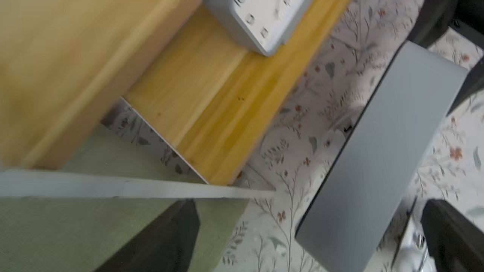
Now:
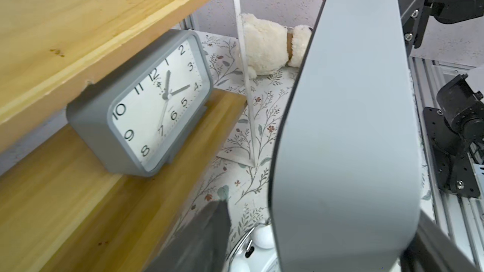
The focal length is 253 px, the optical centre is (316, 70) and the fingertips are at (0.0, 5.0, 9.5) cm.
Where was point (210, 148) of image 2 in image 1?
[319, 34]
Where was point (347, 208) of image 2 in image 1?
out of view
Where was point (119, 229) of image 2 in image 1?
[250, 92]
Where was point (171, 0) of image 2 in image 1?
out of view
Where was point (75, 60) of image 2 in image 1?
out of view
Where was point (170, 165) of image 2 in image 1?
[285, 46]
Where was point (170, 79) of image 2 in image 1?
out of view
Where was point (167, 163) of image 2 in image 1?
[282, 44]
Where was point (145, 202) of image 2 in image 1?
[267, 73]
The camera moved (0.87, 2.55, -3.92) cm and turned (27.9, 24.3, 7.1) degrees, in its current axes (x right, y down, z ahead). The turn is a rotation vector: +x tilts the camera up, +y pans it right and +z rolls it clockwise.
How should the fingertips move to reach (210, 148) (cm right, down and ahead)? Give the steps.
Same point in image 1: (319, 34)
Lens distortion: small, but non-square pixels can throw off triangulation
Depth by eye ≈ 30.5 cm
Right of the camera ≈ -12.8 cm
Down from the camera ≈ 8.9 cm
Offset = (right, down, depth) - fingertips = (-12.8, 8.9, 30.5) - (0.0, 5.0, 9.5) = (-12.8, 3.9, 21.0) cm
Between the fingers? no
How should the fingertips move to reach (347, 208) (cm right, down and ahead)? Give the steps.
Same point in image 1: out of view, so can't triangulate
Depth by eye ≈ 6.6 cm
Right of the camera ≈ 0.8 cm
Down from the camera ≈ 3.4 cm
Offset = (right, down, depth) - fingertips = (0.8, 3.4, 6.6) - (0.0, 5.0, 9.5) = (0.8, -1.6, -2.9) cm
Between the fingers? no
